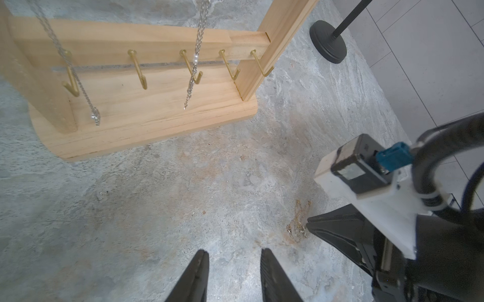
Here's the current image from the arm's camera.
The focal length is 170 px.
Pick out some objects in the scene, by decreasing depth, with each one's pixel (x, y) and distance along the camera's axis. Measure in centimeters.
- black round stand base: [334, 49]; 41.9 cm
- wooden jewelry stand: [139, 106]; 19.1 cm

